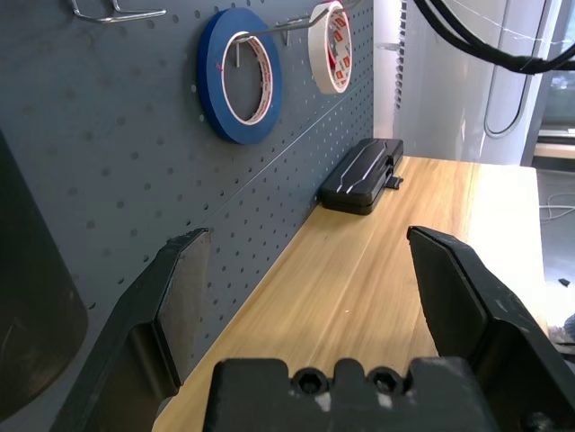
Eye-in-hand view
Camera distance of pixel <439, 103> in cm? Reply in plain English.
92.2 centimeters.
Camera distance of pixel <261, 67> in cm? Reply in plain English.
34.6 centimeters.
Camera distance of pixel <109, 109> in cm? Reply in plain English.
21.9 centimeters.
